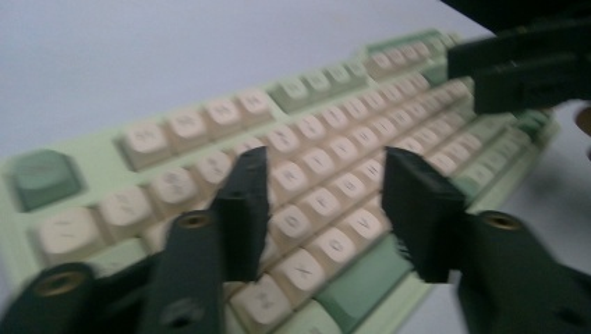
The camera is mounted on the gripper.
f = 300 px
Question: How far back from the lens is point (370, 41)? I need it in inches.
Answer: around 12.9 inches

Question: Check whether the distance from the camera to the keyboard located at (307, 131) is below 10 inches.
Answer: yes

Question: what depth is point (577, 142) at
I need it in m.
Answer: around 0.300 metres

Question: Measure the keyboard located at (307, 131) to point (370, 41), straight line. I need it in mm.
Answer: around 218 millimetres

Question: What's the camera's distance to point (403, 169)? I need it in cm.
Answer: around 9.0 centimetres

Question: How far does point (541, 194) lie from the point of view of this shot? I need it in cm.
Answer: around 23.6 centimetres

